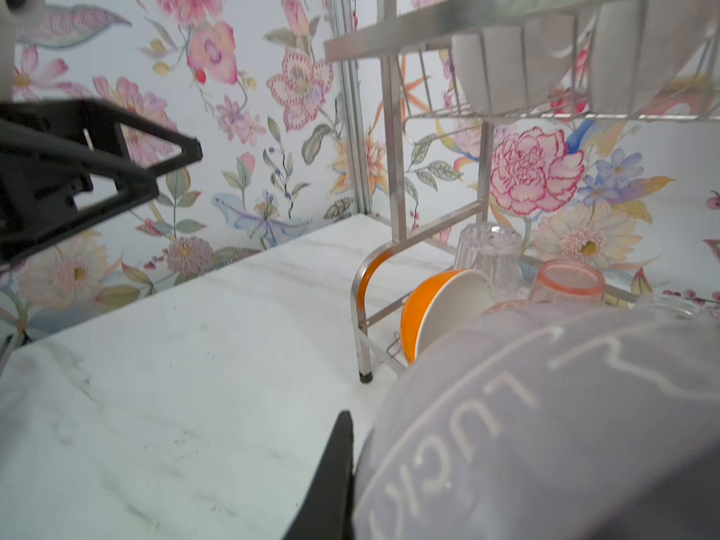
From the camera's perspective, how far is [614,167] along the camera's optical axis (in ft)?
1.247

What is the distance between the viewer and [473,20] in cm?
12.1

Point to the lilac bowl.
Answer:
(580, 421)

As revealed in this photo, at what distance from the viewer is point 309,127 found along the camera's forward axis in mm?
722

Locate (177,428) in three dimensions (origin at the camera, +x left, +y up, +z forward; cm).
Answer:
(20.8, -16.9, 36.2)

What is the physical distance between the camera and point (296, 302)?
0.529m

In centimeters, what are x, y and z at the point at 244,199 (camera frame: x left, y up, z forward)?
(26.6, 15.5, 69.9)

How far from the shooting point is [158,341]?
49.1cm

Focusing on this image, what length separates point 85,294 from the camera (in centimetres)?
59.9

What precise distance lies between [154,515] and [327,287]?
13.52 inches

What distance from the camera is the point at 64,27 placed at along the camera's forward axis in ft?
1.508

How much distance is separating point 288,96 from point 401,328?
0.599 metres

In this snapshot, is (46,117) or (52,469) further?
(52,469)

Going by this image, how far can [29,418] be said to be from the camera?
1.310ft

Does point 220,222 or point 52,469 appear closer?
point 52,469

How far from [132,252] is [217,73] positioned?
0.372 metres

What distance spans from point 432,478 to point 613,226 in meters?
0.490

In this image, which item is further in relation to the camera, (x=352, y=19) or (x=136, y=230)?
(x=352, y=19)
